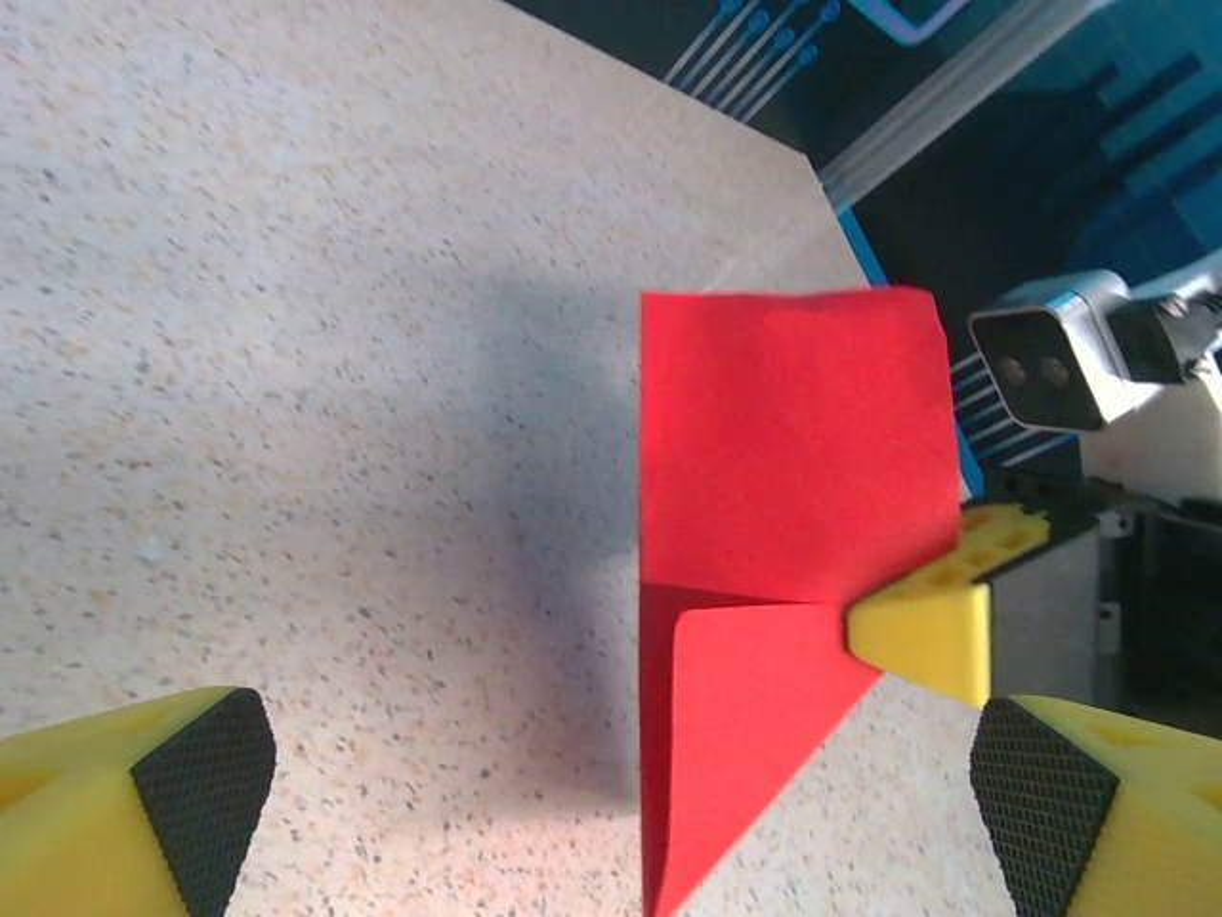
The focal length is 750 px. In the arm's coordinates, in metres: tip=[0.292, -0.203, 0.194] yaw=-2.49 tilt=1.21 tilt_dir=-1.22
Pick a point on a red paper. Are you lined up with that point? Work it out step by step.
Red paper: pixel (799, 459)
Going straight down, the gripper lands at: (219, 871)
Offset right in the image ≈ 0.092 m
Offset up in the image ≈ 0.103 m
Image right, in the arm's axes = (cos(yaw), sin(yaw)) = (cos(-2.49), sin(-2.49)) = (-0.795, -0.606)
Image up, in the arm's axes = (-sin(yaw), cos(yaw)) = (0.606, -0.795)
Move = offset right * image right + offset up * image up = 0.092 * (-0.795, -0.606) + 0.103 * (0.606, -0.795) = (-0.011, -0.138) m
Target = tip + move = (0.292, -0.203) + (-0.011, -0.138) = (0.281, -0.341) m
Length of the move = sqrt((-0.011)^2 + (-0.138)^2) = 0.138 m
Lined up (within 0.02 m)? 0.138 >= 0.02, so no
